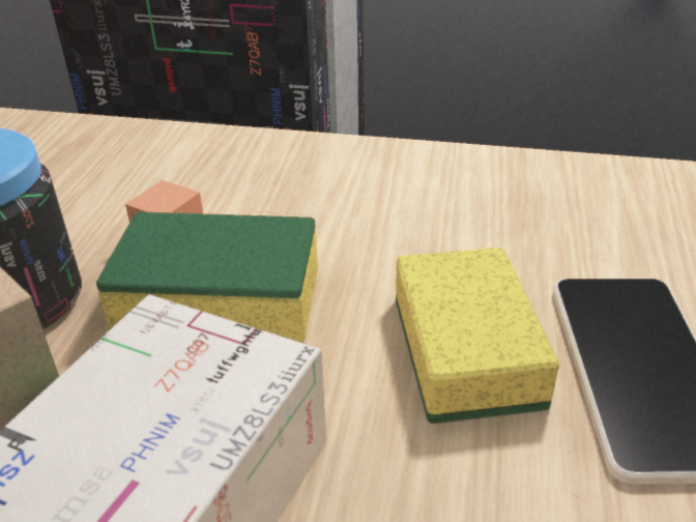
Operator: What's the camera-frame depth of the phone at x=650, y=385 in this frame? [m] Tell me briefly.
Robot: It's 0.379m away.
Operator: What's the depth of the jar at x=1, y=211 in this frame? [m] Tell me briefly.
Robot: It's 0.387m away.
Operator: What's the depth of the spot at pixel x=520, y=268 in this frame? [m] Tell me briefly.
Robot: It's 0.475m away.
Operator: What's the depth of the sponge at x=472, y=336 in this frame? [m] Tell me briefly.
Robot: It's 0.375m away.
